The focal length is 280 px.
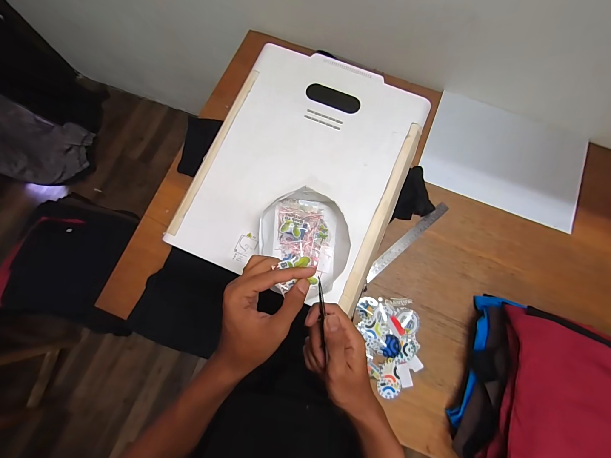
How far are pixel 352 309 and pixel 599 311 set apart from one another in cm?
67.5

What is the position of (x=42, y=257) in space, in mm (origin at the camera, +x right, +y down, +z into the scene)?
(-1079, 116, 1144)

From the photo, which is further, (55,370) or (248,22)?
(248,22)

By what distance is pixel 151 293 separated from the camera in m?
0.636

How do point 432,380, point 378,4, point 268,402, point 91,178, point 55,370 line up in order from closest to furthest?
point 268,402 < point 432,380 < point 378,4 < point 55,370 < point 91,178

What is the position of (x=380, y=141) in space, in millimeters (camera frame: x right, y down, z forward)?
(157, -183, 582)

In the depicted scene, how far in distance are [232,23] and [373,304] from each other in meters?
1.815

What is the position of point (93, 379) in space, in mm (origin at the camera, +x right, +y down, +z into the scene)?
(-1058, 748, 1391)

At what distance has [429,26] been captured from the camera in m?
0.731

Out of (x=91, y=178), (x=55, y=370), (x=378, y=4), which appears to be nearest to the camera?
(x=378, y=4)

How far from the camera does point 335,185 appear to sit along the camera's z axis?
57.4 centimetres

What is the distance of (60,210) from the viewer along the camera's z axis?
1037mm

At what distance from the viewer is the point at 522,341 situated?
1.755 feet

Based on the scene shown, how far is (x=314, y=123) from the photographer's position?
59.9 centimetres

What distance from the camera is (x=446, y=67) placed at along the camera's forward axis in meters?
0.781

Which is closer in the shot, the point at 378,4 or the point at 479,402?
the point at 479,402

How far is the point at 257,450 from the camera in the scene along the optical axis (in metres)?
0.449

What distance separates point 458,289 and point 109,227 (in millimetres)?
1185

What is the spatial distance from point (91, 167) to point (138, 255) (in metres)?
1.366

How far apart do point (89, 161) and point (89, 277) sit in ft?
2.418

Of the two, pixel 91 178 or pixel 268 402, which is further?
pixel 91 178

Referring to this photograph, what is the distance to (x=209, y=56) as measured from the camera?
5.665 ft

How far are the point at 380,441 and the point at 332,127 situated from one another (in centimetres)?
53.8
